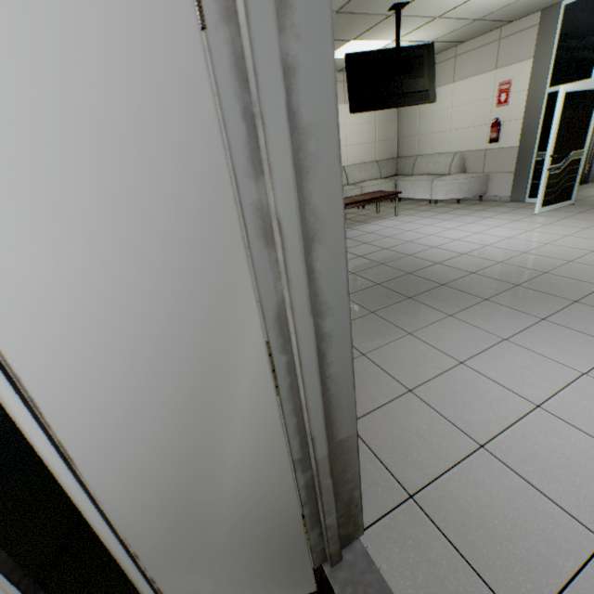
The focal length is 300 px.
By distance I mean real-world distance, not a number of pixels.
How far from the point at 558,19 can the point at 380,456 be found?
25.6 ft

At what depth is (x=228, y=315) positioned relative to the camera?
614 mm

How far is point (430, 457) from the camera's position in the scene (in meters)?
1.56

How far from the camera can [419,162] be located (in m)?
8.20

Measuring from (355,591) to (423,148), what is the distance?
940cm

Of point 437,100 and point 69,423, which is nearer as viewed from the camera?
point 69,423

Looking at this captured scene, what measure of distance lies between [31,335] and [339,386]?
75 cm

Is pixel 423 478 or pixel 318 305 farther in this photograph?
pixel 423 478

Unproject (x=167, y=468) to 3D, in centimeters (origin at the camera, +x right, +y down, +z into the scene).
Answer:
(-32, 43, 74)

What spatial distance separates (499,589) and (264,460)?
3.50 feet

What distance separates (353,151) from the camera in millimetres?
8367

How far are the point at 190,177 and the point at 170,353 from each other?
1.15 feet

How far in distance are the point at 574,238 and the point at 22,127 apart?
5.63m

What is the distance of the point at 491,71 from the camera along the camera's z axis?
20.5 ft

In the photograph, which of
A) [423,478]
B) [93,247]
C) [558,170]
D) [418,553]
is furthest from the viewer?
[558,170]

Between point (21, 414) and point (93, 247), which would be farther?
point (21, 414)

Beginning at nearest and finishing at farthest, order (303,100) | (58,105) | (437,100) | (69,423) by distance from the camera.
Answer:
(58,105) → (303,100) → (69,423) → (437,100)

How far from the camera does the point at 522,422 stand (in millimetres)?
1673

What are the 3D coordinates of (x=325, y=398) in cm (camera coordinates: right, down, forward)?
(9, 31, 90)

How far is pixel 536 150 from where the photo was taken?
19.6ft

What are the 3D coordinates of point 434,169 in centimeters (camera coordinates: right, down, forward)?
(360, -333, 776)

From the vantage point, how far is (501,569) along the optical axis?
1128 millimetres

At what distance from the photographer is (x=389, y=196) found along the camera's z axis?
654cm
